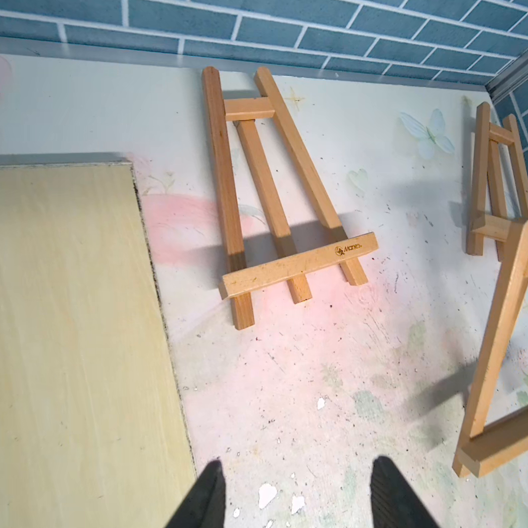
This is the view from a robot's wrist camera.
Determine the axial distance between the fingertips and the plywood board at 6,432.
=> Roughly 11.5 cm.
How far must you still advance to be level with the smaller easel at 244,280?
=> Roughly 23.0 cm.
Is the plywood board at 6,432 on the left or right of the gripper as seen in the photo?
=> Left.
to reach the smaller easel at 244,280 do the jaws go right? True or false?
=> False.
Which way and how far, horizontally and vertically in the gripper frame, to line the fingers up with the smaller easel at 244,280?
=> Left: 5.3 cm and down: 6.9 cm.
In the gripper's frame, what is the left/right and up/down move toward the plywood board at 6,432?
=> Left: 22.2 cm and down: 12.9 cm.
